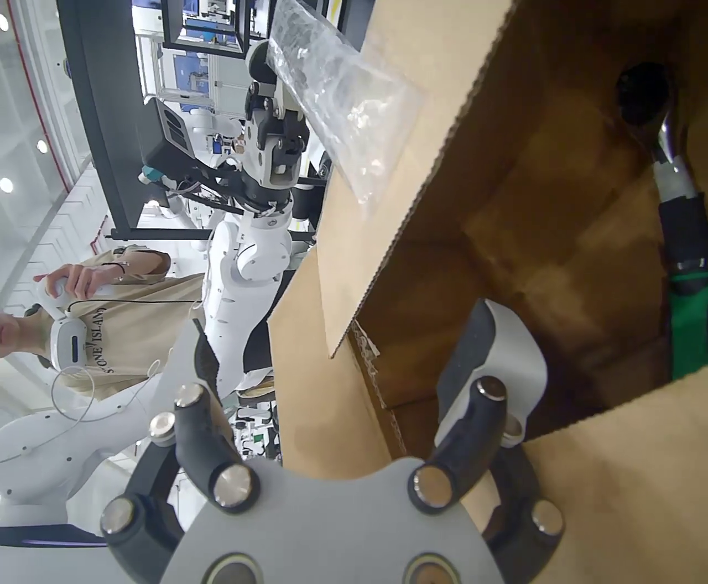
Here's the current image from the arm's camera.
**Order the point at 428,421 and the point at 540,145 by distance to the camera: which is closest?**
the point at 428,421

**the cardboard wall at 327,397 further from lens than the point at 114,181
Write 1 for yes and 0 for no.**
0

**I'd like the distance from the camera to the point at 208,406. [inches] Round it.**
3 inches

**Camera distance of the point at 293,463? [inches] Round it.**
8 inches

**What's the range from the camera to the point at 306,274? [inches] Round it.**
9 inches

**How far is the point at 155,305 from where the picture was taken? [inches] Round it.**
28 inches

